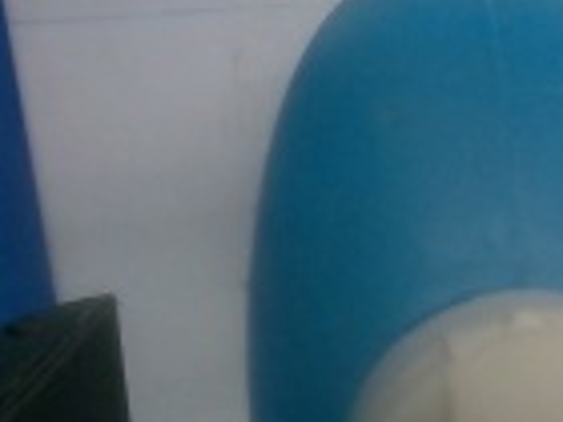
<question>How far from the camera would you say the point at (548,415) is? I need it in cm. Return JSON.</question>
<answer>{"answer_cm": 6.0}</answer>
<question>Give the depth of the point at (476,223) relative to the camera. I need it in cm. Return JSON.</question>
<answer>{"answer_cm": 7.9}</answer>
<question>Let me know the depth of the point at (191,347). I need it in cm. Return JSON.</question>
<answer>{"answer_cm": 25.9}</answer>
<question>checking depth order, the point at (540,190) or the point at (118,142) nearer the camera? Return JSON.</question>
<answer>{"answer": "point at (540,190)"}</answer>
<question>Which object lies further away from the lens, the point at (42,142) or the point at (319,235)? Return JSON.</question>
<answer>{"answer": "point at (42,142)"}</answer>
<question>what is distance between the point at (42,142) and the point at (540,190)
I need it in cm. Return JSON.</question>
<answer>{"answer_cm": 19.5}</answer>
